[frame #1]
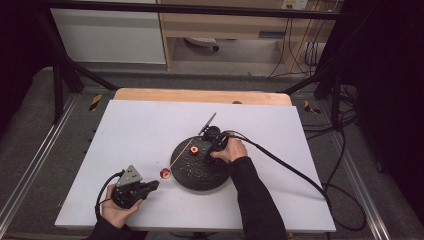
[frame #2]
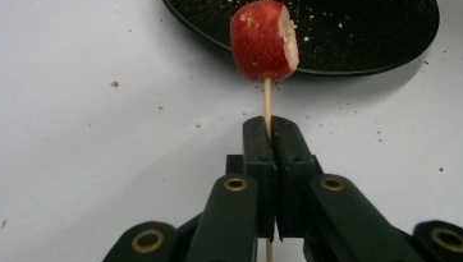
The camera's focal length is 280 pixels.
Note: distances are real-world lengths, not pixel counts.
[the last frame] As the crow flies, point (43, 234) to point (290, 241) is 10cm.
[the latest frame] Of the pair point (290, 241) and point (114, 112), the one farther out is point (114, 112).
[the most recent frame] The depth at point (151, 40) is 18cm.
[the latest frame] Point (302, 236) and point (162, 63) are 13cm apart.
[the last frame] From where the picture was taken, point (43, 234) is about 12cm away.
